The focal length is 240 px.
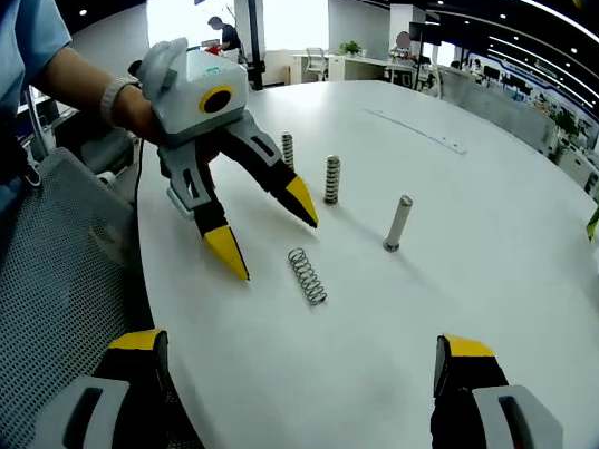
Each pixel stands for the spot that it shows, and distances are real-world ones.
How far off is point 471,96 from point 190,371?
1251 mm

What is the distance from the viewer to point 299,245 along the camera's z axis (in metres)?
0.230

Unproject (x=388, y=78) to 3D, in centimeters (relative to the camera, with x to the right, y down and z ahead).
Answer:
(140.2, -227.3, 299.1)

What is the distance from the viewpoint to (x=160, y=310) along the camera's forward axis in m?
0.174

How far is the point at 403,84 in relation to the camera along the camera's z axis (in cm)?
296.3

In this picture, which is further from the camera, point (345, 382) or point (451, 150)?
point (451, 150)

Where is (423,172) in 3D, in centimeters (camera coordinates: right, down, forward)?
(19.7, -8.3, 33.4)

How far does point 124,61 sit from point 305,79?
3259 mm

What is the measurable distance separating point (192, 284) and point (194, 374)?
0.085m

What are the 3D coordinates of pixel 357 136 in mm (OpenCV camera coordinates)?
(114, -172, 431)

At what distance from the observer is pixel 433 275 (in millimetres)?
197

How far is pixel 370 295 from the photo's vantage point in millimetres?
187

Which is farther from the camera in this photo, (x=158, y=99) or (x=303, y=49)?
(x=303, y=49)

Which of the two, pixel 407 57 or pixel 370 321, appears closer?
pixel 370 321

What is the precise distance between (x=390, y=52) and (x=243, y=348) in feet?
14.623

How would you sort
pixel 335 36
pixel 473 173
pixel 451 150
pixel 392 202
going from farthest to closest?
pixel 335 36 > pixel 451 150 > pixel 473 173 > pixel 392 202

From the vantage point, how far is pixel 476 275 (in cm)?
19.1

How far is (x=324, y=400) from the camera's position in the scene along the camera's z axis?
126 millimetres

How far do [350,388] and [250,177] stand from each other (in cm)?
28.1

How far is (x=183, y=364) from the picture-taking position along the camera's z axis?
0.141 metres

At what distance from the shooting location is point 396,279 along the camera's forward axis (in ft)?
0.648

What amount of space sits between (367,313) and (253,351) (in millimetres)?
93

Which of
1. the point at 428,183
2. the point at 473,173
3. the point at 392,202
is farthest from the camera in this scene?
the point at 473,173
